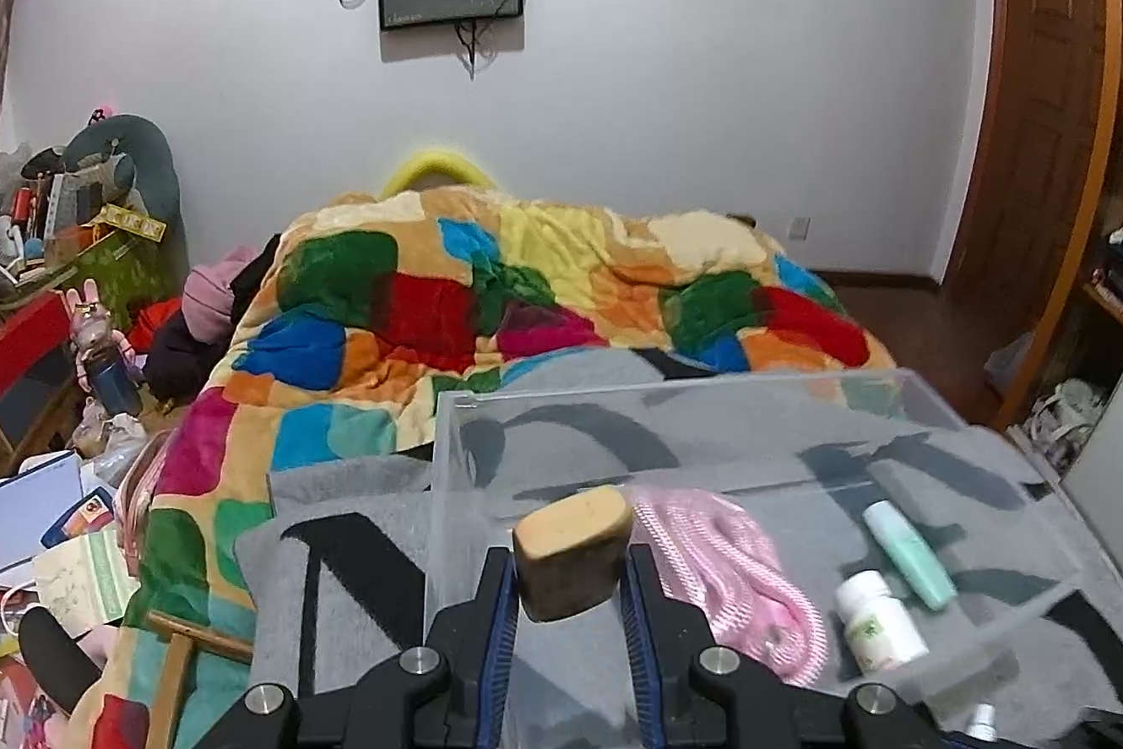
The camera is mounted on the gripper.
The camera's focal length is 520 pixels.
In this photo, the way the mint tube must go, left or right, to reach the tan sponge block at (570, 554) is left.
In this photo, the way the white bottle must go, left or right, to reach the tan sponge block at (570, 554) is left.
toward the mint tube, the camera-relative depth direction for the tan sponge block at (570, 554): farther
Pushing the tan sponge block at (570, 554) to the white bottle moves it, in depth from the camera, farther
